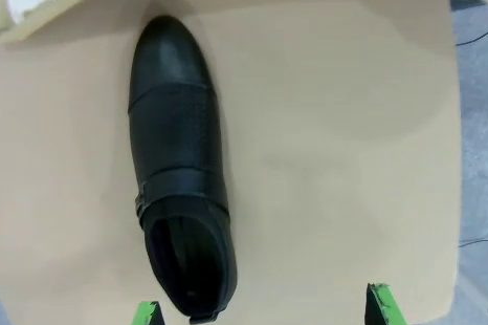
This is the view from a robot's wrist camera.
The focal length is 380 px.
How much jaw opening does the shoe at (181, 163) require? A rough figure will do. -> approximately 8cm
